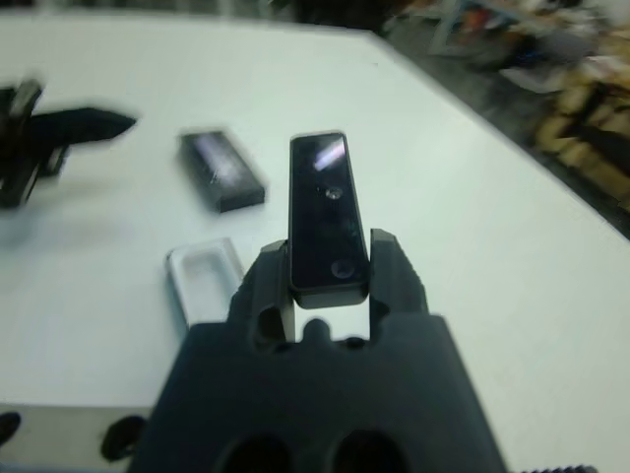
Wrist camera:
<question>Can you tell if pixel <353, 324> is more than 0.2 m away from the camera? Yes or no?</question>
<answer>yes</answer>
<question>Compute the depth of pixel <69, 212> in camera coordinates. I need it in m. Tell me briefly.</question>
<answer>That's 0.239 m.</answer>
<question>Pixel <179, 28> nearer to the lens than pixel <495, 294>? Yes or no?</question>
<answer>no</answer>
<question>Where along the depth axis is pixel <409, 217>, counting from the camera? I need it in m. Tell me briefly.</question>
<answer>Maybe 0.333 m.</answer>
<question>What depth does the camera see pixel <84, 380> at? I need it in m. Tell me briefly.</question>
<answer>Roughly 0.176 m from the viewpoint.</answer>
<question>Check: pixel <122, 79> nearer than 0.65 m to camera? Yes or no?</question>
<answer>yes</answer>
